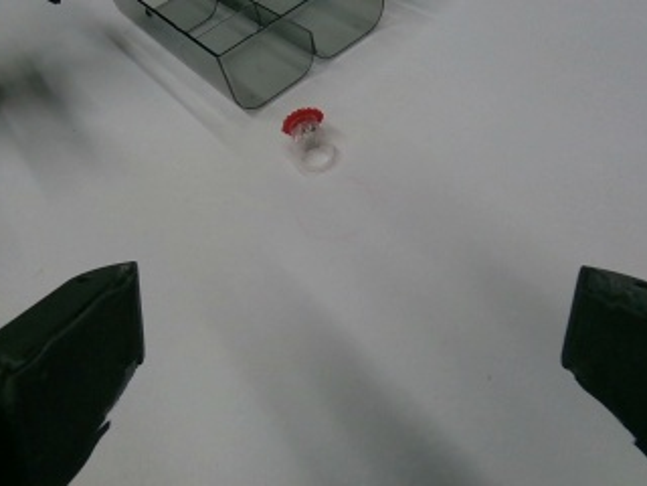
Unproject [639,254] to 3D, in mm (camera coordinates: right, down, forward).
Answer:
(125, 4, 178)

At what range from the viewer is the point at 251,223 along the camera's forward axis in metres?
0.22

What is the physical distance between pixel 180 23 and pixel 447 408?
33.1 centimetres

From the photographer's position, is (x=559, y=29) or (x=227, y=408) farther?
(x=559, y=29)

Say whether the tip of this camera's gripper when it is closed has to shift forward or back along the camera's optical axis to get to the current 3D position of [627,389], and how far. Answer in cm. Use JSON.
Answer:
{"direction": "back", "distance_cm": 3.4}

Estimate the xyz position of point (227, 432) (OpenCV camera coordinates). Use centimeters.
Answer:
(-3.8, 7.4, 17.0)

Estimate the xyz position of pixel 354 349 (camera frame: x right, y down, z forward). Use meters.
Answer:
(0.013, 0.043, 0.179)

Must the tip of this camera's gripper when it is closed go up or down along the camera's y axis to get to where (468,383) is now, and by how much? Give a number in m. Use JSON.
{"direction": "down", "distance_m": 0.044}

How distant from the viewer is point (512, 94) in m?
0.24

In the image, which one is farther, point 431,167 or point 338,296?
point 431,167

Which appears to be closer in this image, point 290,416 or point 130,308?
point 130,308

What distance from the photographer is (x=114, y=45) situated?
1.137 ft

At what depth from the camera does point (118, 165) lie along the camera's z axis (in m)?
0.27

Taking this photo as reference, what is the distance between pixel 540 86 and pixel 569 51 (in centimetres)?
3.1

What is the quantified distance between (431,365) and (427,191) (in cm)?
8.4

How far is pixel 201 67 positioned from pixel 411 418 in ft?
0.77

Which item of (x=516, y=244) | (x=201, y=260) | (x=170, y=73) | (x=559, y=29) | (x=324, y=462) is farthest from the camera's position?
(x=170, y=73)

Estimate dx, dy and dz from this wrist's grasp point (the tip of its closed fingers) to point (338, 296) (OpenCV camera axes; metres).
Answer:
(0.002, 0.015, 0.080)

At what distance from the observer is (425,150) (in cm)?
22.7

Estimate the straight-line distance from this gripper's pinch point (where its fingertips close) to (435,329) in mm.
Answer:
81

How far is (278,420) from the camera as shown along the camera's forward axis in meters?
0.17

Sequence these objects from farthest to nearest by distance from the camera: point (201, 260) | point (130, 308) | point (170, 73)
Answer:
point (170, 73)
point (201, 260)
point (130, 308)

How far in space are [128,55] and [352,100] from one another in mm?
195

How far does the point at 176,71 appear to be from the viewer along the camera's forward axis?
310 millimetres

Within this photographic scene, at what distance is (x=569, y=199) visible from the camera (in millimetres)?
197

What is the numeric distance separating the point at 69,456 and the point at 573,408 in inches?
6.17

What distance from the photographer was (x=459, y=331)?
0.574 feet
